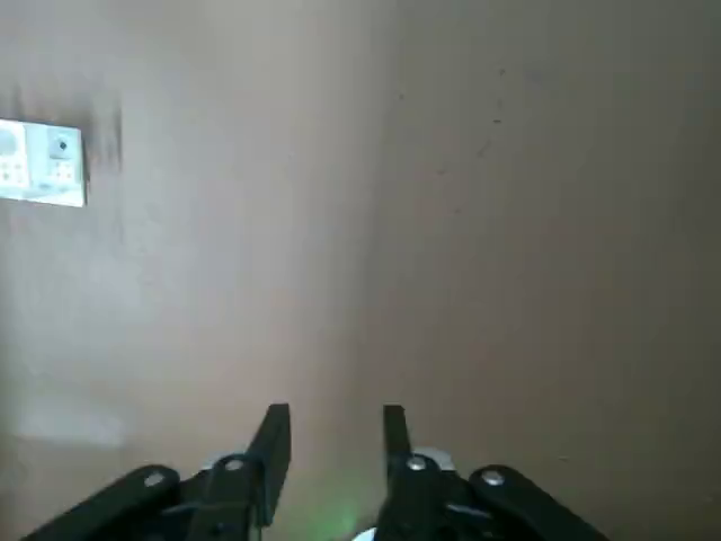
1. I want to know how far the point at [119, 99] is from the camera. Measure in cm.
54.3 centimetres
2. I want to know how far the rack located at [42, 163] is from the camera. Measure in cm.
55.9 centimetres
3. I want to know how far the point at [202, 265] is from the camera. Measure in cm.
59.4 centimetres
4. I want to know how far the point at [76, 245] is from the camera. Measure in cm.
59.5 centimetres
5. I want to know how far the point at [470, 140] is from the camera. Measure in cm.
53.5 centimetres
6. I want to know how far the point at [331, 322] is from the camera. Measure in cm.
60.6 centimetres
